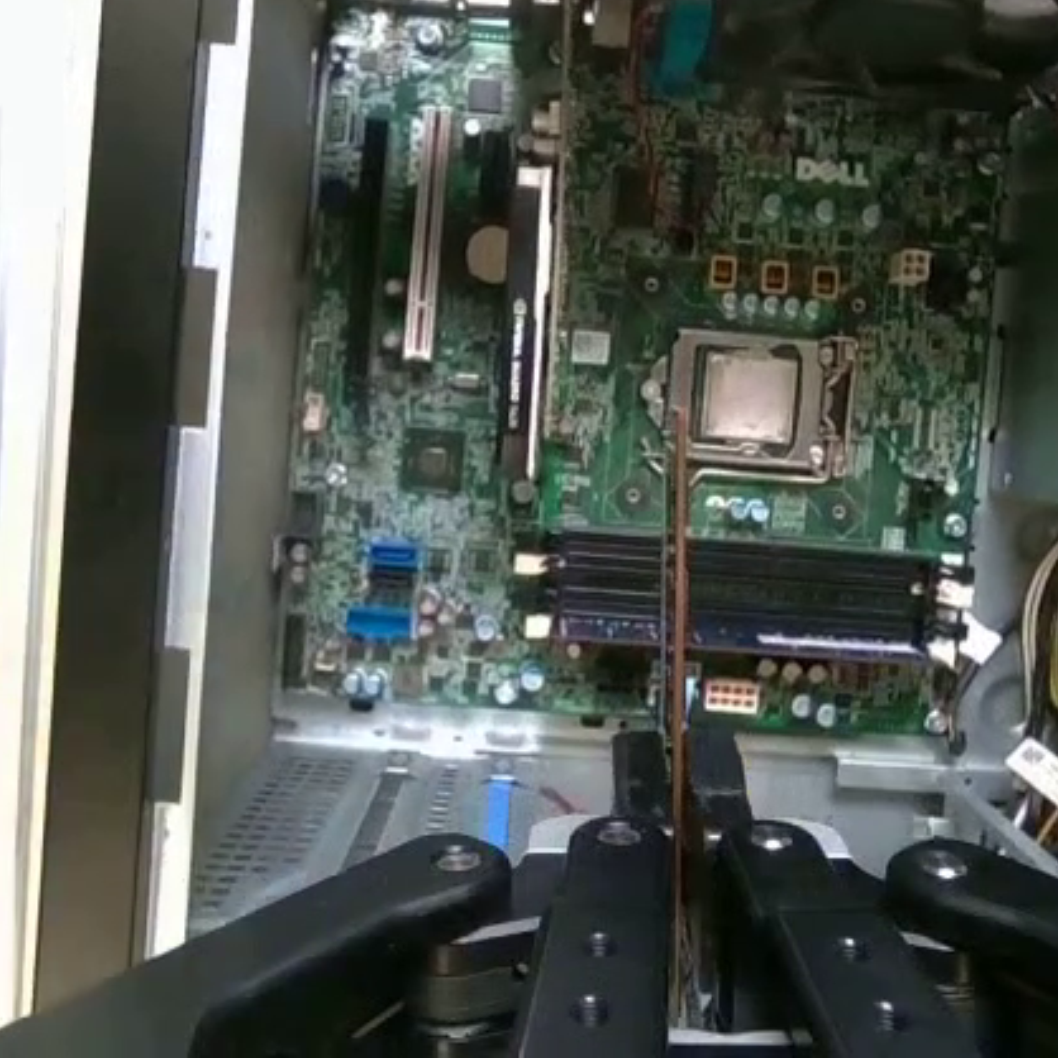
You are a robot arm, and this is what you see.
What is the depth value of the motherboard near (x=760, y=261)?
14.1 in
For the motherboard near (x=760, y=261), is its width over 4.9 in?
Yes
